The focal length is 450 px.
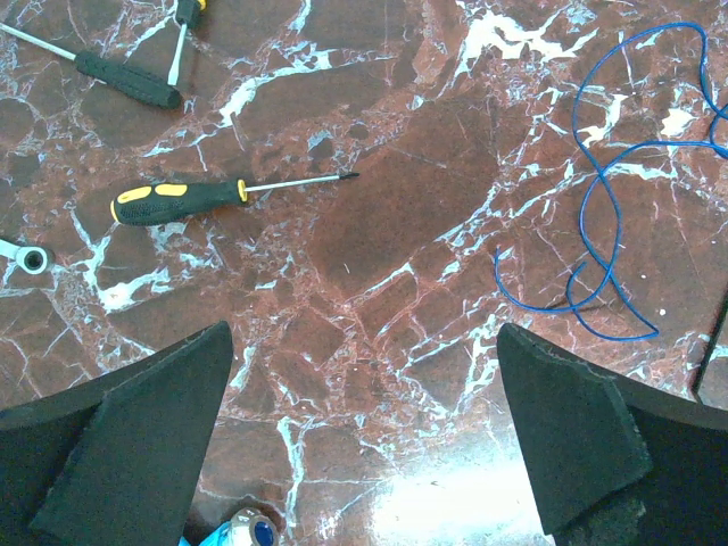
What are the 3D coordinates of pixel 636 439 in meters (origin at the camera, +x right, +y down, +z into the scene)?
(0.047, 0.029, 0.076)

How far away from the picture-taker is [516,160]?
288 millimetres

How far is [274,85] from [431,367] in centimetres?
21.5

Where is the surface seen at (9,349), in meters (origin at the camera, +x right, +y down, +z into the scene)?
(-0.243, 0.051, 0.300)

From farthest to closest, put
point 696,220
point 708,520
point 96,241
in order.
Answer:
point 96,241, point 696,220, point 708,520

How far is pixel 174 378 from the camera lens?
0.110 metres

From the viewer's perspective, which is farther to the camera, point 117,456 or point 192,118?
point 192,118

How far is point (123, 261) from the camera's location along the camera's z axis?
0.299 m

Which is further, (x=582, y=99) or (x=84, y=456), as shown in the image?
(x=582, y=99)

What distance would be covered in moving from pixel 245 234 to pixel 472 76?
183 mm

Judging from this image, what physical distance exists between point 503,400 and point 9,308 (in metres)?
0.336

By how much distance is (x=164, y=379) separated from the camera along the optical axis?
10.5 centimetres

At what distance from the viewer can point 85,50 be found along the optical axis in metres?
0.309

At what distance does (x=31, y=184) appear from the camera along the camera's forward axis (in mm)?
307

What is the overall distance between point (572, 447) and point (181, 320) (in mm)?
259

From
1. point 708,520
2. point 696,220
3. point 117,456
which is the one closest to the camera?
point 708,520

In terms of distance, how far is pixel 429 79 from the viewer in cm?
29.5

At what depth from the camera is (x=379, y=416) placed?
0.928 ft

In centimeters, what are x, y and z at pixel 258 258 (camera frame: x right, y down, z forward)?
(-7.0, -1.0, 29.4)

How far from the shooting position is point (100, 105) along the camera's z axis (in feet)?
1.007

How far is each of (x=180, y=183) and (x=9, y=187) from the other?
4.86 inches

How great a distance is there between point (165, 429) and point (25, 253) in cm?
27.1

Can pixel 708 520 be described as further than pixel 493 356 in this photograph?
No
